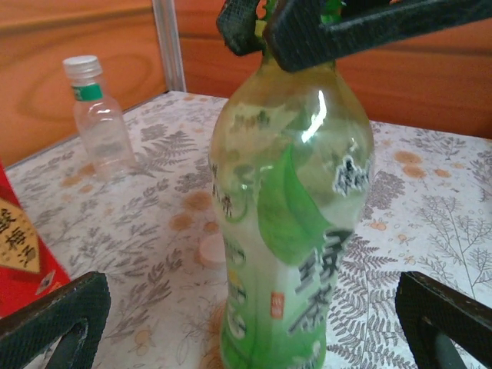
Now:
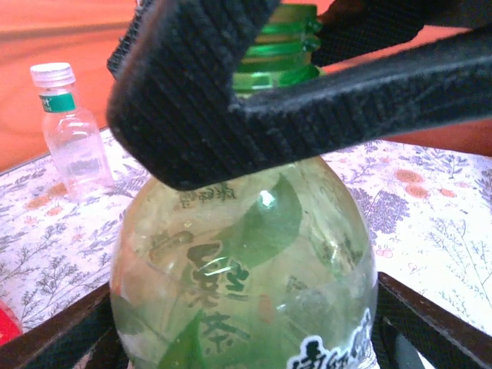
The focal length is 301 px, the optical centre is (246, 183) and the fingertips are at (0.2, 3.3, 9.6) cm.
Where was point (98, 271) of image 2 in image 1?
[129, 240]
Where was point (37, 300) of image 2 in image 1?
[81, 262]
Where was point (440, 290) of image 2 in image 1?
[425, 256]
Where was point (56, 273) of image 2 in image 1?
[94, 241]
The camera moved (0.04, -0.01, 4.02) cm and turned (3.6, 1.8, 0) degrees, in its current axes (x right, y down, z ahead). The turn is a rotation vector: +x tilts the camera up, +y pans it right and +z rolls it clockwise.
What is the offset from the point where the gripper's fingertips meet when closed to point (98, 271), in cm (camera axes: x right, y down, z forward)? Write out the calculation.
In image 1: (129, 240)
Lens distortion: small, but there's too little parallax to triangulate reliably
Depth by eye ≈ 28.5 cm
Right of the camera ≈ -14.2 cm
Down from the camera ≈ 8.4 cm
Offset = (right, down, depth) - fingertips = (-14.2, 8.4, 28.5) - (0.2, 3.3, 9.6) = (-14.4, 5.1, 18.9) cm
Between the fingers? no
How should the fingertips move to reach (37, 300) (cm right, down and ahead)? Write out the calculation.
In image 1: (81, 262)
Lens distortion: small
Corrected for the turn = (81, 262) rotated by (-3.6, -1.8, 0) degrees = (65, 284)
Parallax in x = 65 - 37 = 28 px
Pixels from centre = 65 - 246 = -181 px
Depth = (focal length · move right - pixels from centre · move ahead) / parallax = (301 · 0.04 - (-181) · 4.02) / 28 = (12.04 - (-727.62)) / 28 = 739.66 / 28 = 26.4 cm
Right of the camera ≈ -18.6 cm
Down from the camera ≈ 10.4 cm
Offset = (right, down, depth) - fingertips = (-18.6, 10.4, 26.4) - (0.2, 3.3, 9.6) = (-18.8, 7.1, 16.8) cm
Between the fingers? no
